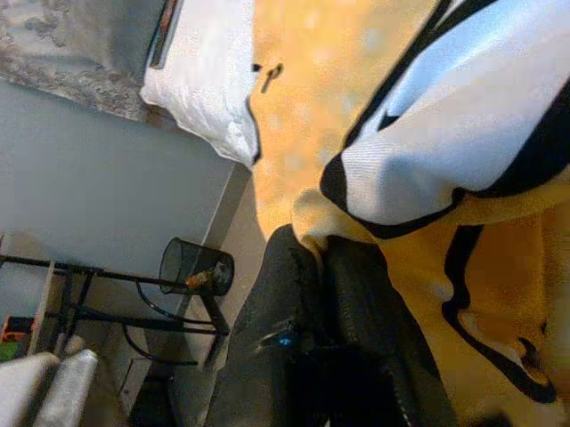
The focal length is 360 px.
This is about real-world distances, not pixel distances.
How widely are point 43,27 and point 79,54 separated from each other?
0.335ft

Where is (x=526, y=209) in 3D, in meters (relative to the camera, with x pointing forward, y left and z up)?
(0.069, -0.047, 0.001)

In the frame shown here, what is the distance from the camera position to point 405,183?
0.065 meters

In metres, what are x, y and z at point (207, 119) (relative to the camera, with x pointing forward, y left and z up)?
(0.634, 0.136, 0.164)

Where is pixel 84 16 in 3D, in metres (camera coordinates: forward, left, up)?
(0.949, 0.531, 0.522)

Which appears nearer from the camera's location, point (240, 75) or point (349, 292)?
point (349, 292)

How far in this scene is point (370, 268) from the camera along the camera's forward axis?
7.1 cm

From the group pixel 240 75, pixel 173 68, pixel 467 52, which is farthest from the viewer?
pixel 173 68

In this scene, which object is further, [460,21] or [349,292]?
[460,21]

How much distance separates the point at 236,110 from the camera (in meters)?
0.473

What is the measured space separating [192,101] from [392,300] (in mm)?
693

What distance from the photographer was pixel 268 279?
0.069 metres

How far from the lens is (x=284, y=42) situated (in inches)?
7.89

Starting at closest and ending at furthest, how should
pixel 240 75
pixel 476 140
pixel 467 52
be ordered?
pixel 476 140, pixel 467 52, pixel 240 75

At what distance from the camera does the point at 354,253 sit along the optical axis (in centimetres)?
7.4

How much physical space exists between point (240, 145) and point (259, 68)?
280 millimetres

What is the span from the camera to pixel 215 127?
1.965 feet

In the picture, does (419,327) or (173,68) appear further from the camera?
(173,68)

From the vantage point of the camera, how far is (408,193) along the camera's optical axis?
6.6 centimetres

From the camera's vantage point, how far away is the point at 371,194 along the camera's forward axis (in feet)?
0.223

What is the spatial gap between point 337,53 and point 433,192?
0.408 feet
